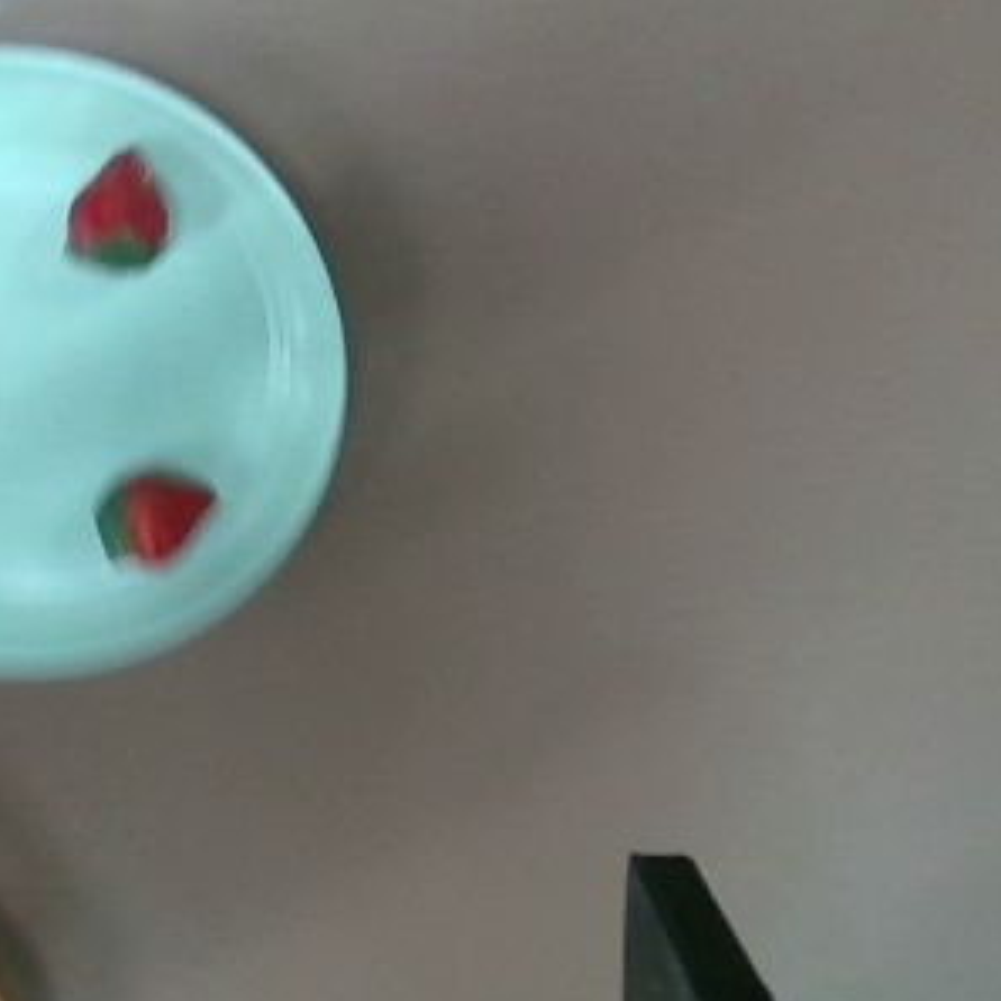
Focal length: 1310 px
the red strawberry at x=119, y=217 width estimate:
29 millimetres
